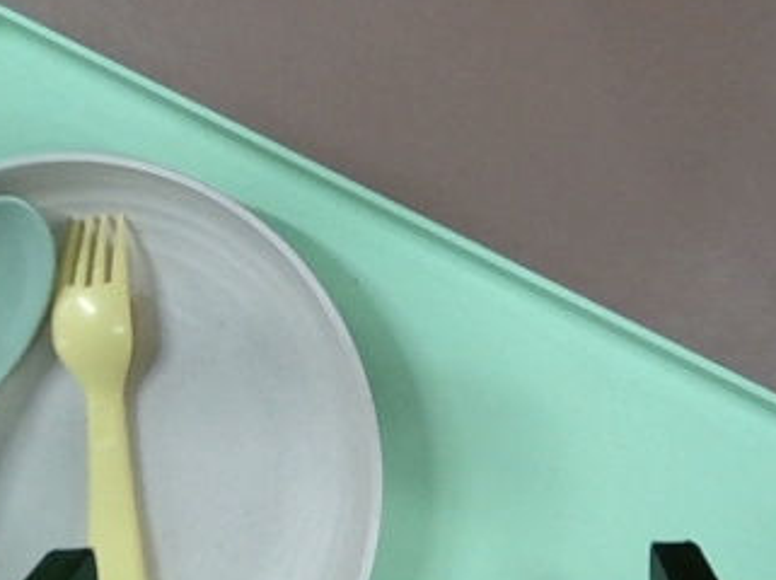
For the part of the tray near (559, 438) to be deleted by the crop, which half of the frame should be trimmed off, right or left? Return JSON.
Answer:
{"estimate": "right"}
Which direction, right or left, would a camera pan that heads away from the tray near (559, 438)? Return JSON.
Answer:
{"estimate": "left"}
